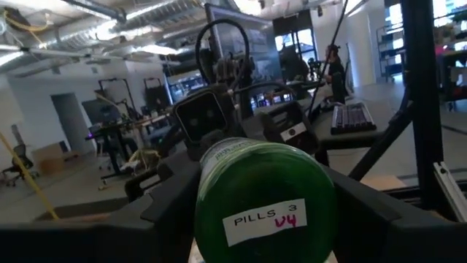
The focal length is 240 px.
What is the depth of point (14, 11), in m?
3.83
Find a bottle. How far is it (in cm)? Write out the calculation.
Pixel: (266, 212)
Edge pixels: (197, 200), (336, 200)
Apparent span = 336 − 197 = 139 px
Real span ≈ 4.6 cm
Depth = focal length × real span / apparent span = 240 × 4.6 / 139 = 7.9 cm
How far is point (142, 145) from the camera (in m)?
4.42
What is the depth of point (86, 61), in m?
5.36
